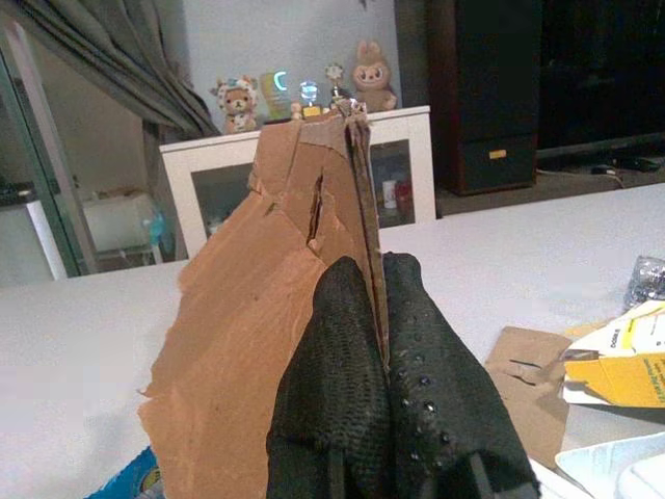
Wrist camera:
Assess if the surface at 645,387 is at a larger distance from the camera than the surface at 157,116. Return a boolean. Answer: False
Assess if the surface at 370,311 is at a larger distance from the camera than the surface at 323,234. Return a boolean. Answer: False
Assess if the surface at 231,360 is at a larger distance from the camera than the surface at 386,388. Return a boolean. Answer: True
